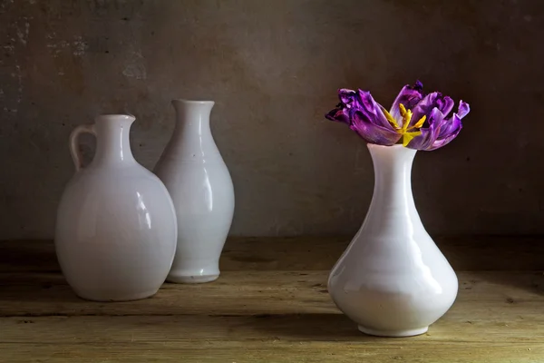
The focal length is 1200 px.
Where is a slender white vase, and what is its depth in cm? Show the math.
Position in the image: (392, 259)
Edge pixels: (390, 146), (393, 335)
Apparent size = sqrt((393 - 390)^2 + (335 - 146)^2) = 189 px
Physical size ≈ 16.5 cm
Depth = focal length * physical size / apparent size = 1200 * 16.5 / 189 = 104.8 cm
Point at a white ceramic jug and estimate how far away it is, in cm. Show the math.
Position in the image: (114, 220)
Edge pixels: (107, 116), (120, 299)
Apparent size = sqrt((120 - 107)^2 + (299 - 116)^2) = 183 px
Physical size ≈ 18.2 cm
Depth = focal length * physical size / apparent size = 1200 * 18.2 / 183 = 119.3 cm
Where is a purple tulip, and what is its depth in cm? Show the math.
Position in the image: (402, 117)
Edge pixels: (327, 113), (461, 124)
Apparent size = sqrt((461 - 327)^2 + (124 - 113)^2) = 134 px
Physical size ≈ 11.6 cm
Depth = focal length * physical size / apparent size = 1200 * 11.6 / 134 = 103.9 cm
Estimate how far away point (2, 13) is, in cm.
151.4
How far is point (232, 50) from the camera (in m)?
1.538
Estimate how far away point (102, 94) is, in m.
1.534
